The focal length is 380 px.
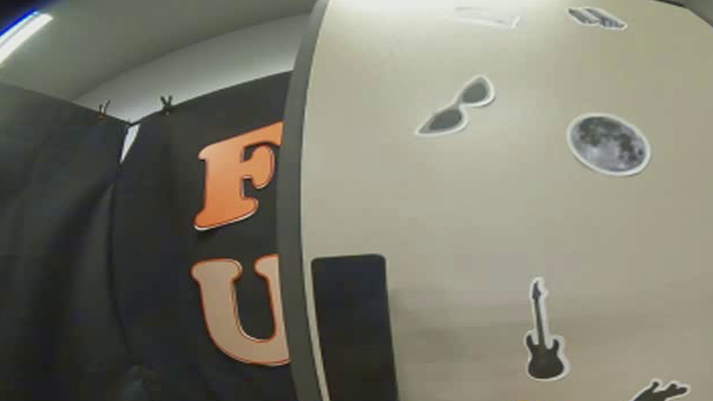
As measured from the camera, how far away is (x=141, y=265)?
0.953m

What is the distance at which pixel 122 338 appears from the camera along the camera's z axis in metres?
0.752

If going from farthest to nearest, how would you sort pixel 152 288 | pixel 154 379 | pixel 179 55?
1. pixel 179 55
2. pixel 152 288
3. pixel 154 379

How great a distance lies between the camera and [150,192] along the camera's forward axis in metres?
1.024

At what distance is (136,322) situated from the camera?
797 mm

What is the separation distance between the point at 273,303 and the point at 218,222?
0.300 metres

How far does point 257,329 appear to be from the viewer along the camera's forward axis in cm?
89.8

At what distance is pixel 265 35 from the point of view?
138.4cm

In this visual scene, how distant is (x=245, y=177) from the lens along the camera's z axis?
39.43 inches

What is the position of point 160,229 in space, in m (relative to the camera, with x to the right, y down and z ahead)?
(-0.600, 0.066, 0.995)

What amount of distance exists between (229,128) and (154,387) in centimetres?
86.7

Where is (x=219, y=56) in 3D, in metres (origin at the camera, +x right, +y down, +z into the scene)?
(-0.575, -0.692, 1.325)

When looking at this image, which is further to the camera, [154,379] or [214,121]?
[214,121]

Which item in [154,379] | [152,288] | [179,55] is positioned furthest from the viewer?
[179,55]

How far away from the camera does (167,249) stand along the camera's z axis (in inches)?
38.55

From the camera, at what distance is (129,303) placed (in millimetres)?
814

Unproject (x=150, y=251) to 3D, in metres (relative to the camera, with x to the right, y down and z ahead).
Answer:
(-0.631, 0.138, 0.969)

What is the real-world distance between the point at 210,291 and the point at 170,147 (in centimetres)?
54.3

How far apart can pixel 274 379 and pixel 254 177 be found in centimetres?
63.7

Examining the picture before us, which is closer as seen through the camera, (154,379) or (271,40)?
(154,379)

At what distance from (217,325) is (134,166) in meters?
0.644

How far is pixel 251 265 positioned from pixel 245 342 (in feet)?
0.777
